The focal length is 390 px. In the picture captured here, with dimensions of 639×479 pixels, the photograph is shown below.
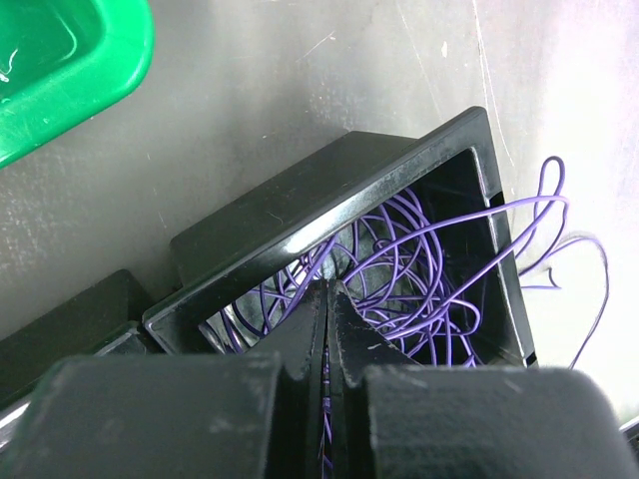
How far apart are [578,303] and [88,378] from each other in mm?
391

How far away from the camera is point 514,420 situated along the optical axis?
0.099 feet

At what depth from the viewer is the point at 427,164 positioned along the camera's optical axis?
0.394ft

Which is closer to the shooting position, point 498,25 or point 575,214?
point 498,25

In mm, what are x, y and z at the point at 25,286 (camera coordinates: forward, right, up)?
(151, -118, -18)

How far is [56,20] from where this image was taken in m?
0.131

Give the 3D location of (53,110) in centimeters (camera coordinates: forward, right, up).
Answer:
(9.0, -6.3, 3.0)

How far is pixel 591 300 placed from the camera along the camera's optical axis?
34.5 centimetres

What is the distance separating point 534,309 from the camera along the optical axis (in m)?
0.309

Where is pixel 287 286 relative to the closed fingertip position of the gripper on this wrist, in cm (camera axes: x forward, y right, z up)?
(4.1, -1.9, -0.4)

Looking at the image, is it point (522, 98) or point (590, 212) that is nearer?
point (522, 98)

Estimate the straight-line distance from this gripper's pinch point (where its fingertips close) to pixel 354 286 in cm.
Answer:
6.3

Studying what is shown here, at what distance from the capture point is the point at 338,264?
0.663ft

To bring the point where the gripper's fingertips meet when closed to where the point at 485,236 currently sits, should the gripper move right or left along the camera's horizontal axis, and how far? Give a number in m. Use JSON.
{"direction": "right", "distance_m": 0.060}

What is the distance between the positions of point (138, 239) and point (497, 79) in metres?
0.210

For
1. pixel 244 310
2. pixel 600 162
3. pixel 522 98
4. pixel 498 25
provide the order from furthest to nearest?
1. pixel 600 162
2. pixel 522 98
3. pixel 498 25
4. pixel 244 310

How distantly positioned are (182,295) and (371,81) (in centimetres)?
14.2

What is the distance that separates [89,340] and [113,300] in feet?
0.082

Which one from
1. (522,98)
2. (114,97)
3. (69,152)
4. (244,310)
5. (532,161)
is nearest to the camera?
(114,97)

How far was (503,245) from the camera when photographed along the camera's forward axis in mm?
149

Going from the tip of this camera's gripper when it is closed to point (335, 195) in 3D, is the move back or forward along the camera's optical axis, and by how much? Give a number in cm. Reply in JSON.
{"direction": "back", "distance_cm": 3.6}

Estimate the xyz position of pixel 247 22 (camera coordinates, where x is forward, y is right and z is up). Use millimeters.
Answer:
(158, -32, 89)

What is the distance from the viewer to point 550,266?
302mm

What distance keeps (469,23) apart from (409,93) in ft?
0.166

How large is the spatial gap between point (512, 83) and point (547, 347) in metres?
0.230

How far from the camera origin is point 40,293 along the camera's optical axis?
15.4 cm

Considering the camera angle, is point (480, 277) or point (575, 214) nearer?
point (480, 277)
